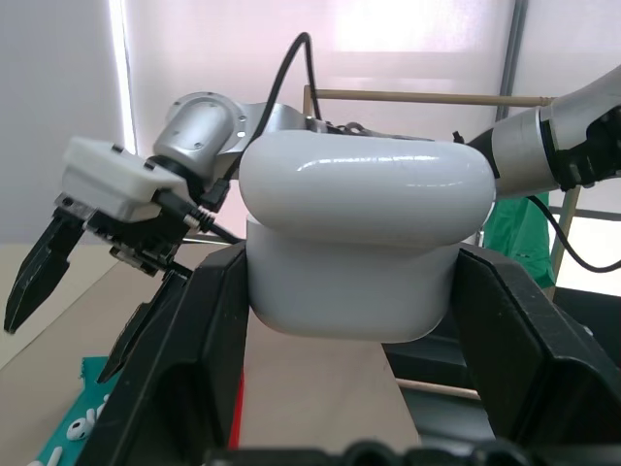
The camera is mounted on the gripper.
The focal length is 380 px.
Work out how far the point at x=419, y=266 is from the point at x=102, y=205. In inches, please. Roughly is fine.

My estimate is 7 inches.

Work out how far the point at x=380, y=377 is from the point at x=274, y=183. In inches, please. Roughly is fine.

My estimate is 14 inches.

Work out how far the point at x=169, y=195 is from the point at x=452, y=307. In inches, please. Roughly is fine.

My estimate is 7 inches.

